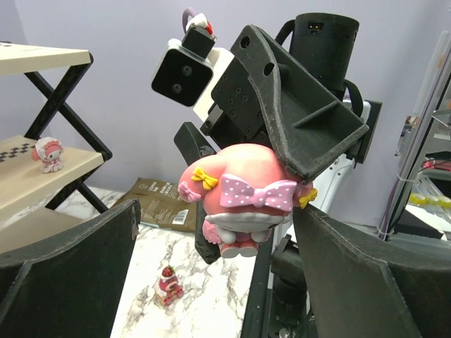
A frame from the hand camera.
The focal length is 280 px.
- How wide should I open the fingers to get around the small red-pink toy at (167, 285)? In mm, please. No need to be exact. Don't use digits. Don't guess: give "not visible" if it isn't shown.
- forty-nine millimetres
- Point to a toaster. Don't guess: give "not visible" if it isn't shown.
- not visible
